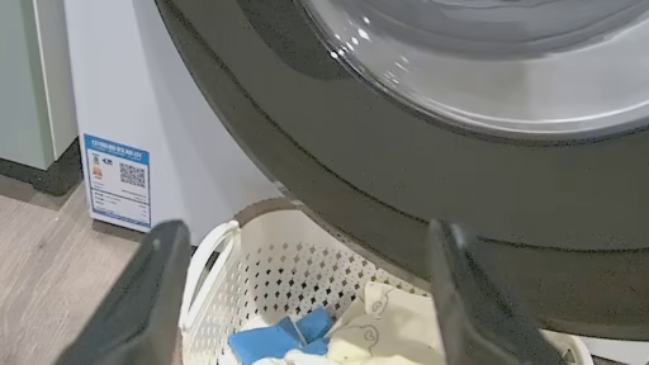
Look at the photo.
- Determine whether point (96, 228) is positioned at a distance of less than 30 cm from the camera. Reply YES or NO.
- NO
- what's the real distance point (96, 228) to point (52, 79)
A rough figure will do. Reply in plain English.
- Just about 21 cm.
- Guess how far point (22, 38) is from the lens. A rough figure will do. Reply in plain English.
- Point (22, 38) sits about 53 cm away.
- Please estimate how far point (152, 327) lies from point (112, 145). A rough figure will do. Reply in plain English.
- Close to 55 cm.
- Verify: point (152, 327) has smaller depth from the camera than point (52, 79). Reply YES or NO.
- YES
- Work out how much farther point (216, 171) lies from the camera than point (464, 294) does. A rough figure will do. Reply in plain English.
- It's 50 cm deeper.
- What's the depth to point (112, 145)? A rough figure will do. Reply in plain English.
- Roughly 59 cm.
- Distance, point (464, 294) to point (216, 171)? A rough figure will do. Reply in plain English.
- My estimate is 51 cm.
